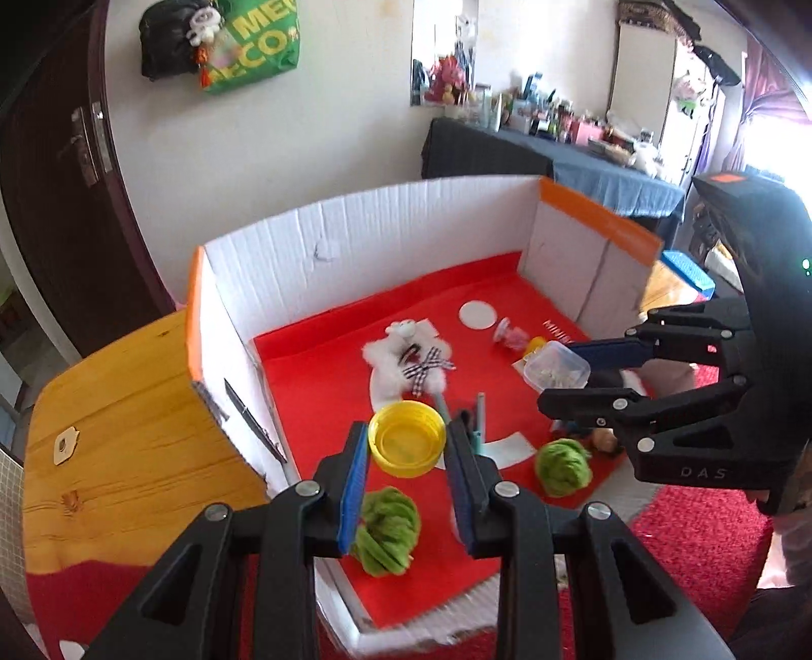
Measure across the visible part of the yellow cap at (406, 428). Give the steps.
Actual size ≈ 3.1 cm
Endpoints: (406, 400), (406, 477)
Apparent size = 477 - 400 = 77 px
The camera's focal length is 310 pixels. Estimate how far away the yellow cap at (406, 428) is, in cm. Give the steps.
Depth = focal length * actual size / apparent size = 310 * 3.1 / 77 = 12.5 cm
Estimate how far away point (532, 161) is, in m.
0.69
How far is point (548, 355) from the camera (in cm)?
16.4
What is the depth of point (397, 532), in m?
0.12
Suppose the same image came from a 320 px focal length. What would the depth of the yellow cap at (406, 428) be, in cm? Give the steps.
Depth = focal length * actual size / apparent size = 320 * 3.1 / 77 = 12.9 cm
